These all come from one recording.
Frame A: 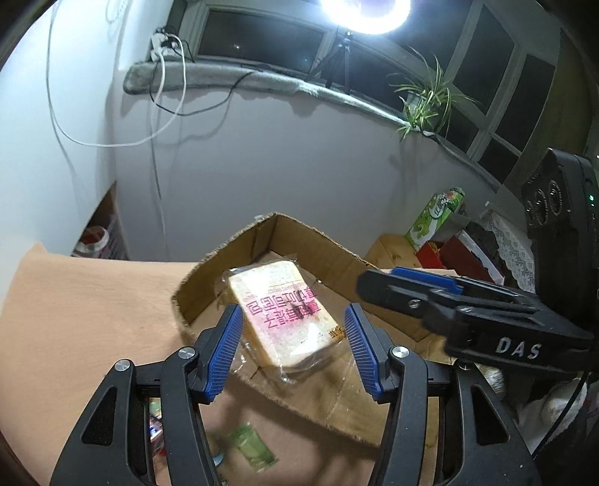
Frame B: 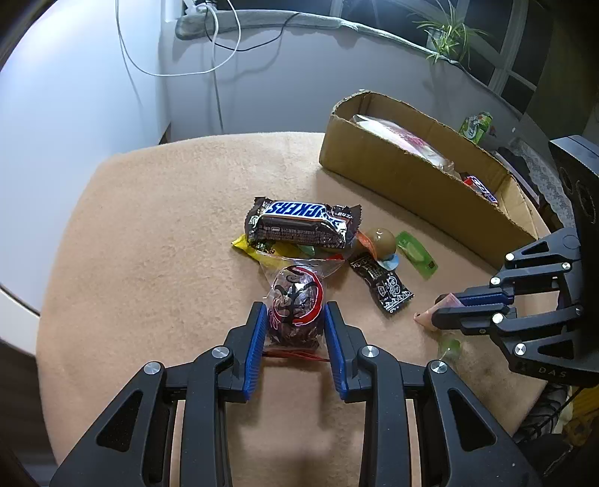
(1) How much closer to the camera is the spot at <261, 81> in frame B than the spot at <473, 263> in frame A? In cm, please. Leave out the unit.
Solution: 14.5
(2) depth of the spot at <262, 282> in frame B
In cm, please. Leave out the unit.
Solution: 15.0
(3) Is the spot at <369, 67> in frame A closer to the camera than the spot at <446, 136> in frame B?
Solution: no
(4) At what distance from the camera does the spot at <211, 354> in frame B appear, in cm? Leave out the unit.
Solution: 7.2
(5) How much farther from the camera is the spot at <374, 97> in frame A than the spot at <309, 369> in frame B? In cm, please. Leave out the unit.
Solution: 102.2
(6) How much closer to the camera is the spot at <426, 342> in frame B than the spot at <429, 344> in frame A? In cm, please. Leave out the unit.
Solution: 10.1
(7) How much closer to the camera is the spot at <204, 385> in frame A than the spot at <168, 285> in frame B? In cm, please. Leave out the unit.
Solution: 7.7
